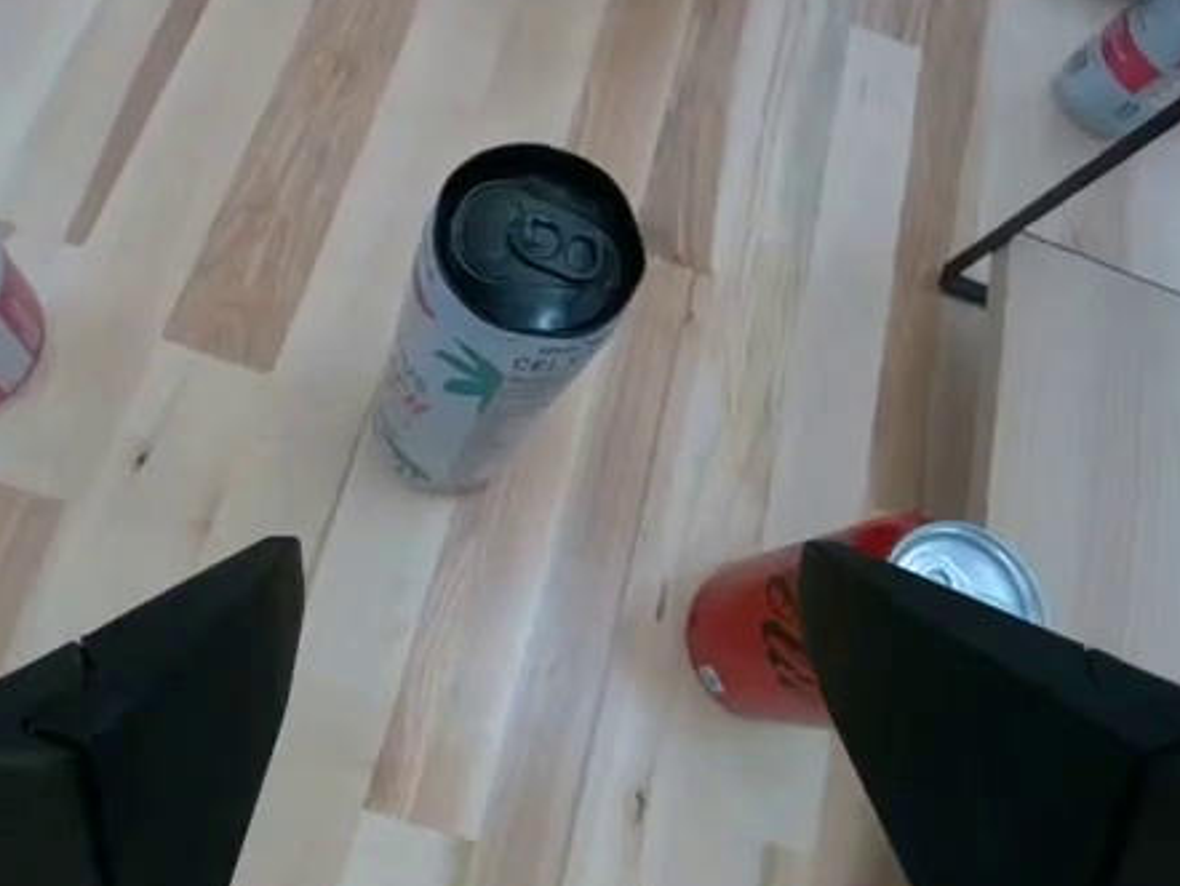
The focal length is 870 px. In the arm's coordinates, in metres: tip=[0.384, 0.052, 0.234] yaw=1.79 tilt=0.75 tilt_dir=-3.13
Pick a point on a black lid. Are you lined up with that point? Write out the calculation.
Black lid: at (537, 241)
Where the gripper would land if it went straight down: (388, 702)
Offset right in the image ~ 0.019 m
Offset up in the image ~ 0.099 m
Image right, in the arm's axes = (cos(yaw), sin(yaw)) = (cos(1.79), sin(1.79)) = (-0.217, 0.976)
Image up, in the arm's axes = (-sin(yaw), cos(yaw)) = (-0.976, -0.217)
Move = offset right * image right + offset up * image up = 0.019 * (-0.217, 0.976) + 0.099 * (-0.976, -0.217) = (-0.101, -0.003) m
Target = tip + move = (0.384, 0.052) + (-0.101, -0.003) = (0.283, 0.049) m
Length of the move = sqrt((-0.101)**2 + (-0.003)**2) = 0.101 m
Lined up (within 0.02 m)? 0.101 >= 0.02, so no
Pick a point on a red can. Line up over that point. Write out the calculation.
Red can: at (751, 665)
Where the gripper would land if it went straight down: (388, 702)
Offset right in the image ~ 0.120 m
Offset up in the image ~ 0.009 m
Image right, in the arm's axes = (cos(yaw), sin(yaw)) = (cos(1.79), sin(1.79)) = (-0.217, 0.976)
Image up, in the arm's axes = (-sin(yaw), cos(yaw)) = (-0.976, -0.217)
Move = offset right * image right + offset up * image up = 0.120 * (-0.217, 0.976) + 0.009 * (-0.976, -0.217) = (-0.035, 0.115) m
Target = tip + move = (0.384, 0.052) + (-0.035, 0.115) = (0.349, 0.167) m
Length of the move = sqrt((-0.035)**2 + 0.115**2) = 0.120 m
Lined up already (within 0.02 m)? 0.120 >= 0.02, so no
